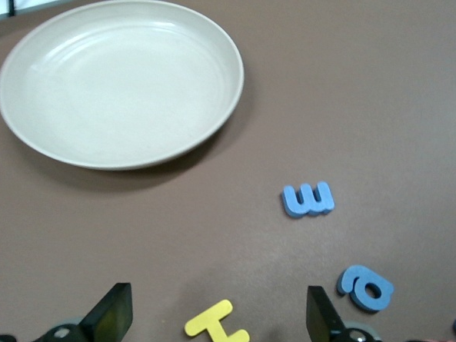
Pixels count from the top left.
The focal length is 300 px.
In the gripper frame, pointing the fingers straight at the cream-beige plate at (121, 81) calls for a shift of 10.0 cm left and 15.2 cm up.
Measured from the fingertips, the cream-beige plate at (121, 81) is 22.3 cm away.
